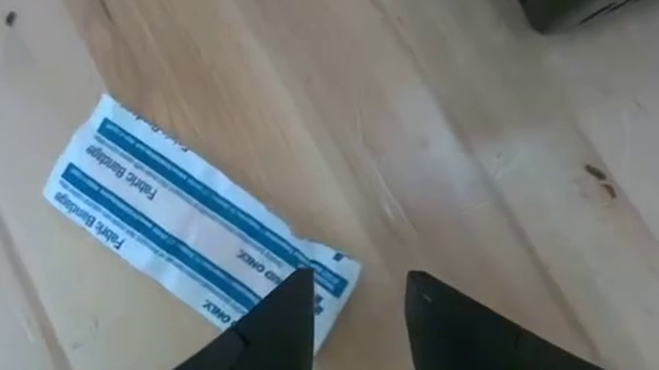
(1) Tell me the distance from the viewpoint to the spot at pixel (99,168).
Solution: roughly 12.8 cm
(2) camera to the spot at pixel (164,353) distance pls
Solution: roughly 11.9 cm
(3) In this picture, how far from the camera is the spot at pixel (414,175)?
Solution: roughly 12.1 cm
